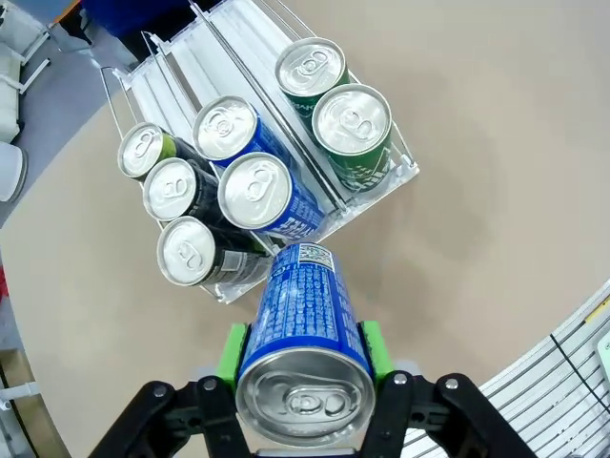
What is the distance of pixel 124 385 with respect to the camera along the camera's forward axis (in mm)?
391

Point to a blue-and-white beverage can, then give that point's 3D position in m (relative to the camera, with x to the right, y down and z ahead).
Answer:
(303, 309), at (-0.001, 0.032, 0.138)

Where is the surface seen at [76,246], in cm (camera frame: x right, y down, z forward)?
(-34.6, 2.3, 43.6)

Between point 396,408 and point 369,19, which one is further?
point 369,19

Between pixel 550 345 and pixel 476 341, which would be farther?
pixel 550 345

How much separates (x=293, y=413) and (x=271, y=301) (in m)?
0.053

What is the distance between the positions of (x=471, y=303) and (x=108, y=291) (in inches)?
17.66

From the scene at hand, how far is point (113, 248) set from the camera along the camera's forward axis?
41.7cm

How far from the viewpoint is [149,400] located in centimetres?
10.0

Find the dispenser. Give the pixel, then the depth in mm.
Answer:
(405, 172), 335 mm

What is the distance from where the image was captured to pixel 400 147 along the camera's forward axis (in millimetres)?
347

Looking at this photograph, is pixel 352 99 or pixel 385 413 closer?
pixel 385 413

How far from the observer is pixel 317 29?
38.6 centimetres

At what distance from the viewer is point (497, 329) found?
0.995 ft

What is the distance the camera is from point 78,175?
454mm

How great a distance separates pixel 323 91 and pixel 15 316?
2.162ft

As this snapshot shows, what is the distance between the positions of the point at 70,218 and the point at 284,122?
366mm

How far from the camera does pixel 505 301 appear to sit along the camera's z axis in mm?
305

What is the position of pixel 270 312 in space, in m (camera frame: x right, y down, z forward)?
(-0.016, 0.035, 0.144)
